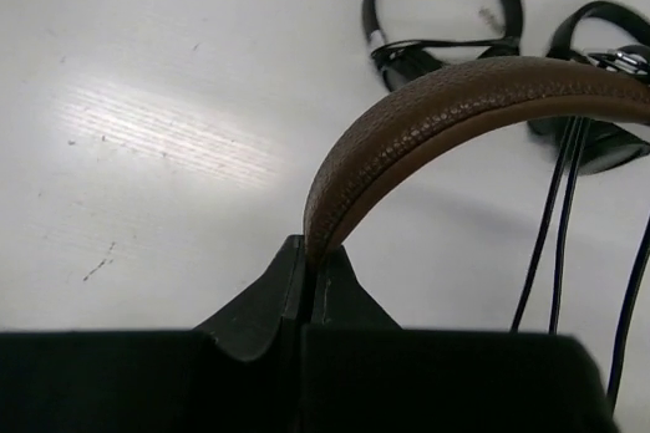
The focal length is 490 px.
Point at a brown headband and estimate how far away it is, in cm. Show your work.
Location: (436, 103)
Edge pixels: (309, 193), (608, 71)
Span in pixels = √((608 - 309)² + (193 - 71)²) = 323 px
Actual span ≈ 7.6 cm
Distance = focal length × actual span / span in pixels = 490 × 7.6 / 323 = 11.5 cm
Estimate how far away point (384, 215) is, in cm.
45.0
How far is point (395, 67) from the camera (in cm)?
39.9
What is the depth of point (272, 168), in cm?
43.3
